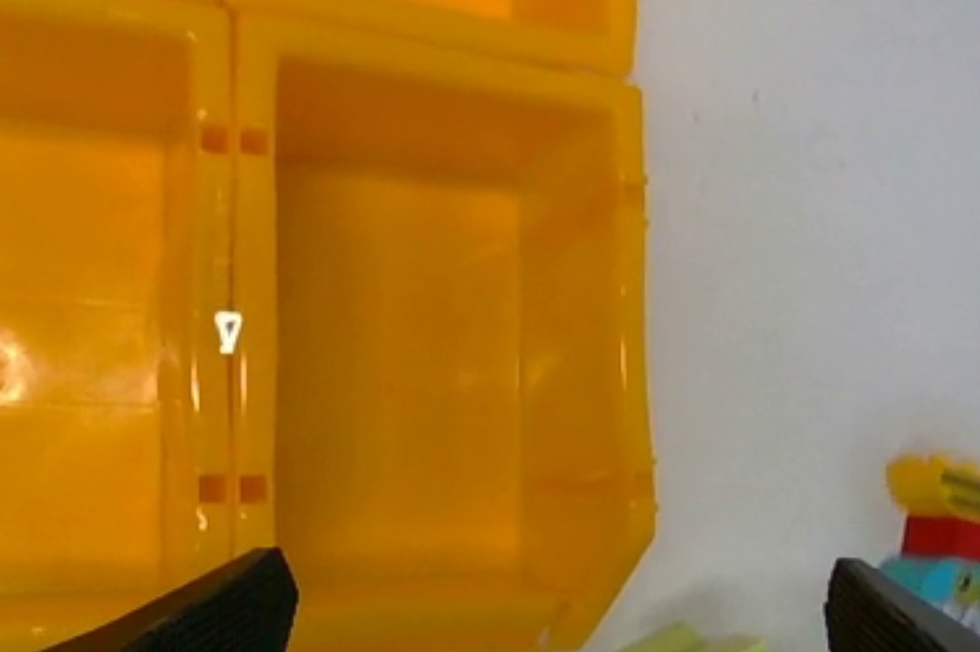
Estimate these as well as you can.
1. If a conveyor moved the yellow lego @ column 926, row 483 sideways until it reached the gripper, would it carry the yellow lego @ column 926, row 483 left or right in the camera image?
Left.
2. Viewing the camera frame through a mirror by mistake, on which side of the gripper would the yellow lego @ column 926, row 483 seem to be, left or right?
Left.
